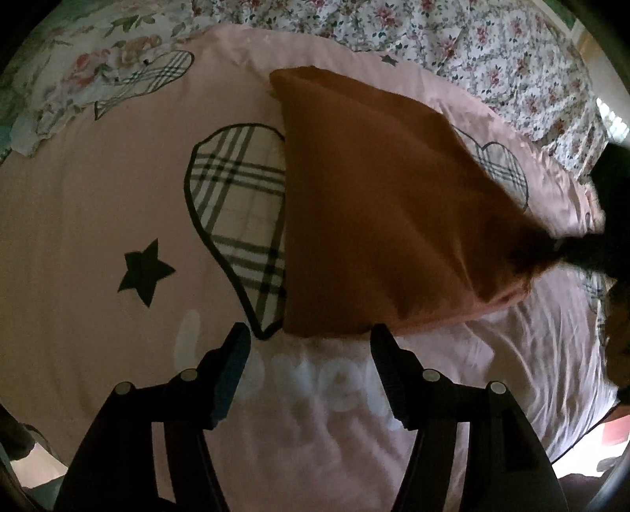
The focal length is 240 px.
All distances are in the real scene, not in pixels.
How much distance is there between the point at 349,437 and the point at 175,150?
268mm

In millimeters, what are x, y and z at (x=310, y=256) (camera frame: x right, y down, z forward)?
(0, -4, 143)

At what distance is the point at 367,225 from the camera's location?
14.8 centimetres

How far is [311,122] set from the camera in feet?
0.585

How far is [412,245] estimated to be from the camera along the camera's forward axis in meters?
0.150

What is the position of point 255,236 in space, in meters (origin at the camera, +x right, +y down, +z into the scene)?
(-0.038, -0.019, 0.165)

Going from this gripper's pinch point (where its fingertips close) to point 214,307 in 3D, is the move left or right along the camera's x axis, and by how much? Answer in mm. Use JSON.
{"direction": "left", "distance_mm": 58}

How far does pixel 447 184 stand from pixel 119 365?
0.287 meters

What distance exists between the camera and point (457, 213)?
174 millimetres

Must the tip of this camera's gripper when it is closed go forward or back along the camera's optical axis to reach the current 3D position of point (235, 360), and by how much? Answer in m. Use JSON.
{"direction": "back", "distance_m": 0.037}

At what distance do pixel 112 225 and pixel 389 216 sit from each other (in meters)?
0.207

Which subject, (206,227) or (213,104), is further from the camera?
(213,104)

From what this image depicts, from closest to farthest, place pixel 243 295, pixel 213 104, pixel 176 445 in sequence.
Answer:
pixel 176 445
pixel 243 295
pixel 213 104

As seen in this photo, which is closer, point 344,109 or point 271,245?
point 271,245

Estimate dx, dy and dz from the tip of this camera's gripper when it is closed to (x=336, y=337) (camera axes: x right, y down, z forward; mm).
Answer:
(16, 9, 10)

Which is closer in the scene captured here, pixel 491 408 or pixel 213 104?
pixel 491 408

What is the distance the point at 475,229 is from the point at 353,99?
7.22 inches

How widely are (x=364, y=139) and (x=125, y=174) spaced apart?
8.49 inches

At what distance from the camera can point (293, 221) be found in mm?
156

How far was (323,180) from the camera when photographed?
0.157 m

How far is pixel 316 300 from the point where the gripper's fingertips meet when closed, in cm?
1.6

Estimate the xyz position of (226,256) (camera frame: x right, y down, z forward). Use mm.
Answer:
(-56, -5, 154)

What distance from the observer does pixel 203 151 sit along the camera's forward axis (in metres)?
0.191

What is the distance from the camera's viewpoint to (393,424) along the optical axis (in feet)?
0.409

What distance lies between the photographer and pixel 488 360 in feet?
0.509

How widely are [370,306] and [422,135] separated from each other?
0.201m

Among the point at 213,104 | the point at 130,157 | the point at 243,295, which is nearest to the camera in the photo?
the point at 243,295
